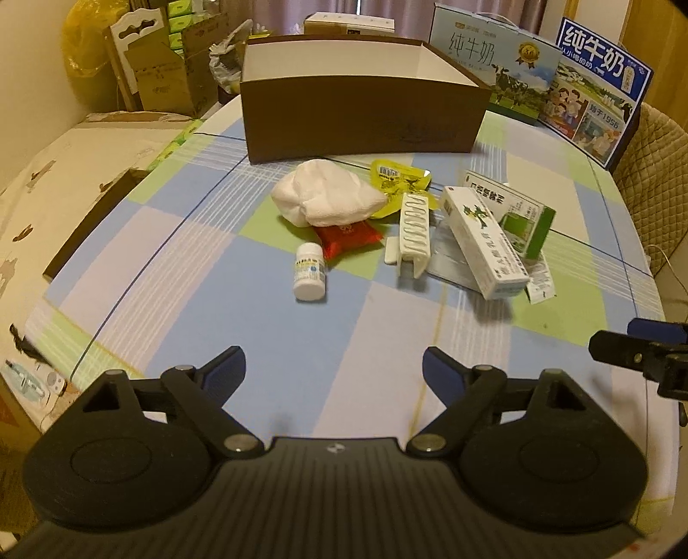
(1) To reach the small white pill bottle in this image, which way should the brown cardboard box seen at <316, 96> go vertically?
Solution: down
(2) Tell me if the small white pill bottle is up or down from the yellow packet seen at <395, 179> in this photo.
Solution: down
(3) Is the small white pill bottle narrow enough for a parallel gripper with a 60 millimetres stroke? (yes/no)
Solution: Yes.
